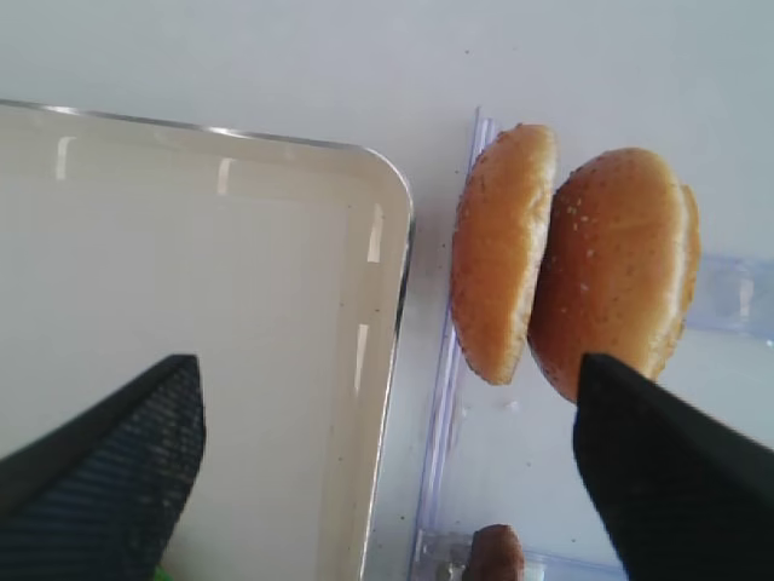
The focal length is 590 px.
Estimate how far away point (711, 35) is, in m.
0.257
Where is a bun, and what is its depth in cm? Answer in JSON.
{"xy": [498, 242], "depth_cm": 17.6}
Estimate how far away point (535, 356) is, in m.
0.220
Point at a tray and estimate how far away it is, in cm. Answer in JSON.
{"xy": [246, 251], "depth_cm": 27.6}
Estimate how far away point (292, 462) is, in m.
0.282
